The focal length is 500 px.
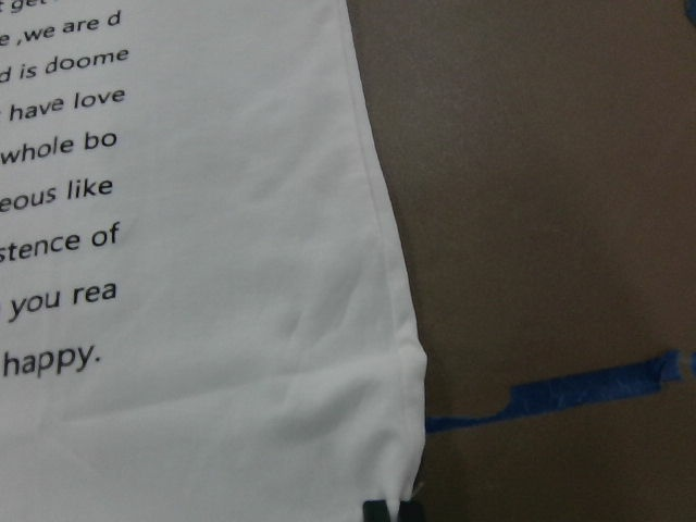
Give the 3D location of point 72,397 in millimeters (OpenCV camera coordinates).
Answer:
(-96, 48, 175)

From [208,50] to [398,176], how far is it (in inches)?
4.19

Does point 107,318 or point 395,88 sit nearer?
point 107,318

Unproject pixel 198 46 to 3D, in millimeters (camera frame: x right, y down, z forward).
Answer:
(-68, -96, 226)

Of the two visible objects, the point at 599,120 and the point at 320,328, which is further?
the point at 599,120

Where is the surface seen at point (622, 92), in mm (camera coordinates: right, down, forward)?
(110, -67, 202)

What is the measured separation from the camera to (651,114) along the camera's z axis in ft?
0.648

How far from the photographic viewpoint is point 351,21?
0.740 ft

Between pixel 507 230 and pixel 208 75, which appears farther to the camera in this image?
pixel 208 75

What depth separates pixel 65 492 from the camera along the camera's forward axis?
16.4 cm

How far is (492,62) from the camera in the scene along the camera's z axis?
212 mm

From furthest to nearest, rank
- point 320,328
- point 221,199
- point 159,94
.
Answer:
point 159,94 → point 221,199 → point 320,328

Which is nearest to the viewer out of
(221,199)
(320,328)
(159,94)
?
(320,328)

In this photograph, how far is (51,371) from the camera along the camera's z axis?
0.586 feet

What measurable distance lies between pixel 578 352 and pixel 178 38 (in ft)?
0.694

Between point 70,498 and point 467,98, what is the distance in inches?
8.06

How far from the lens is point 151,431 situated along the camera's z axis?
0.168m

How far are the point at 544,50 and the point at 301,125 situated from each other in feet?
0.352

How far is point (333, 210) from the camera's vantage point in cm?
19.1

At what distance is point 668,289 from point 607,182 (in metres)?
0.044

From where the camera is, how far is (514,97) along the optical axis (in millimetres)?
205

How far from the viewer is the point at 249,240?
19.0cm

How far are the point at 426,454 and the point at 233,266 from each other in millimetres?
94
